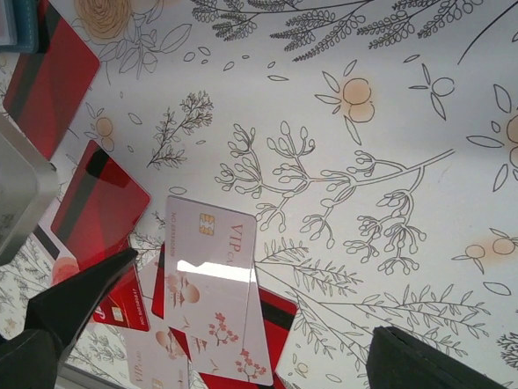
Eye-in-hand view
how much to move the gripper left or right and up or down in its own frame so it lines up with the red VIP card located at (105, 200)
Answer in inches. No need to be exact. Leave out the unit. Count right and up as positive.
(-3, -1)
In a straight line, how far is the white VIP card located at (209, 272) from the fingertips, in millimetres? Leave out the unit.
117
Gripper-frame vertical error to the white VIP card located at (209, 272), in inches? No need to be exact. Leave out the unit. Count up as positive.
-2
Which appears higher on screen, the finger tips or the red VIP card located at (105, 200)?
the red VIP card located at (105, 200)
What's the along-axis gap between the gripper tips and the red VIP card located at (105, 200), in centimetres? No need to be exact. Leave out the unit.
15
